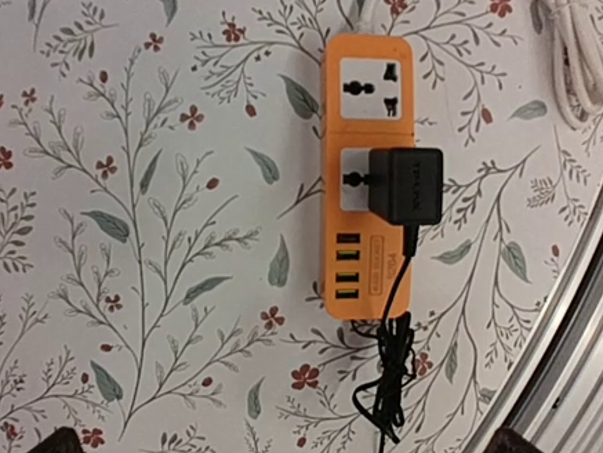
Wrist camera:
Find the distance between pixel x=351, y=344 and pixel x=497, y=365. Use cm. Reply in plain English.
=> The segment joining pixel x=351, y=344 and pixel x=497, y=365 has a length of 10.8 centimeters.
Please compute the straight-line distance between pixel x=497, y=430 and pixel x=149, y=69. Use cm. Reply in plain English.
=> Between pixel x=497, y=430 and pixel x=149, y=69, the distance is 34.9 centimeters.
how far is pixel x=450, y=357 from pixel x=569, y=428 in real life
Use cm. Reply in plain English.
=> The distance separating pixel x=569, y=428 and pixel x=450, y=357 is roughly 13.6 centimeters.
